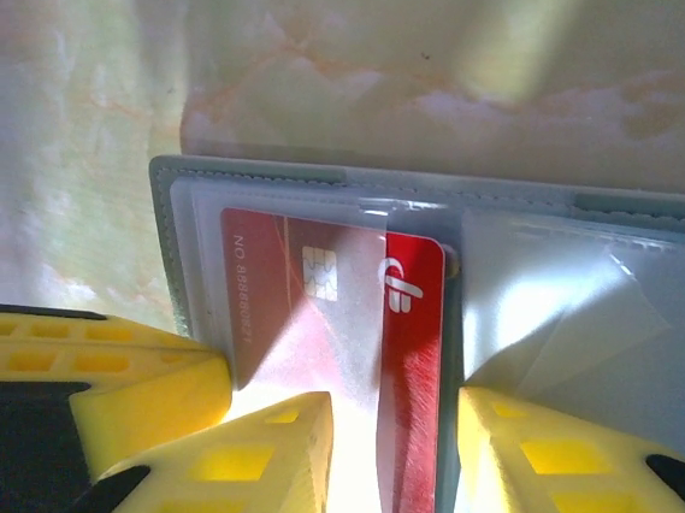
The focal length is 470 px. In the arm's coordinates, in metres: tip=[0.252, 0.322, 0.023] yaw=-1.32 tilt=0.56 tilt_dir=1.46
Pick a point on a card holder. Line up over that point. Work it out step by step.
Card holder: at (608, 306)
Going straight down, the gripper lands at: (422, 384)
Error right in the image: about 0.035 m
Error up in the image: about 0.023 m
Image right, in the arm's axes = (cos(yaw), sin(yaw)) = (cos(-1.32), sin(-1.32)) = (0.248, -0.969)
Image up, in the arm's axes = (-sin(yaw), cos(yaw)) = (0.969, 0.248)
Move = error right * image right + error up * image up = 0.035 * (0.248, -0.969) + 0.023 * (0.969, 0.248) = (0.031, -0.028) m
New position = tip + move = (0.252, 0.322) + (0.031, -0.028) = (0.283, 0.294) m
Length of the move = sqrt(0.031^2 + (-0.028)^2) = 0.042 m
Lined up to begin with (within 0.02 m)? 0.042 >= 0.02, so no
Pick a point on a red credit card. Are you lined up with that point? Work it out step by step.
Red credit card: at (335, 305)
Going straight down, the gripper lands at: (422, 384)
Error right in the image: about -0.021 m
Error up in the image: about 0.015 m
Image right, in the arm's axes = (cos(yaw), sin(yaw)) = (cos(-1.32), sin(-1.32)) = (0.248, -0.969)
Image up, in the arm's axes = (-sin(yaw), cos(yaw)) = (0.969, 0.248)
Move = error right * image right + error up * image up = -0.021 * (0.248, -0.969) + 0.015 * (0.969, 0.248) = (0.009, 0.024) m
New position = tip + move = (0.252, 0.322) + (0.009, 0.024) = (0.261, 0.346) m
Length of the move = sqrt(0.009^2 + 0.024^2) = 0.026 m
Lined up (within 0.02 m)? 0.026 >= 0.02, so no
